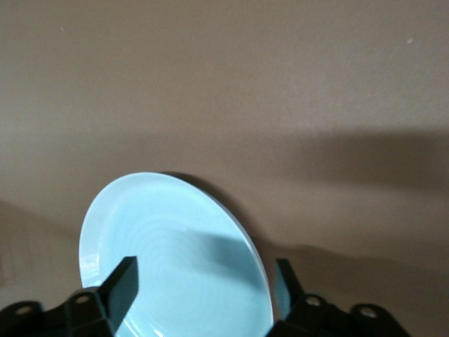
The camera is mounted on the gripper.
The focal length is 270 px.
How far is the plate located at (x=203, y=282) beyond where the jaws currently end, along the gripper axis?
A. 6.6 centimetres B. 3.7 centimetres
B. 3.7 centimetres
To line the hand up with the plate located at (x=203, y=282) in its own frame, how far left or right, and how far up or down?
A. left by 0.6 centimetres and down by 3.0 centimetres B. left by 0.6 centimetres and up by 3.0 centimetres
A. left by 0.6 centimetres and down by 3.0 centimetres
